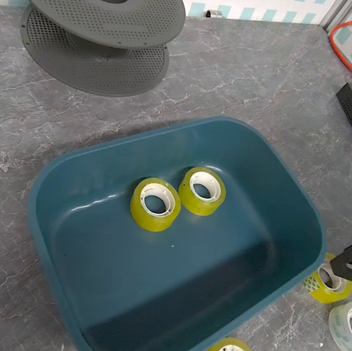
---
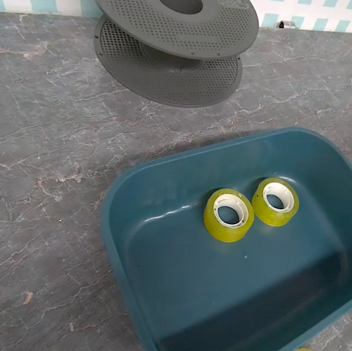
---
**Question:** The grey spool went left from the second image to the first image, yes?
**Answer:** yes

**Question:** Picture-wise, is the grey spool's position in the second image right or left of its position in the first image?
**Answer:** right

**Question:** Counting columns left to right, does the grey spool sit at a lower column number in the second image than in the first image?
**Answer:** no

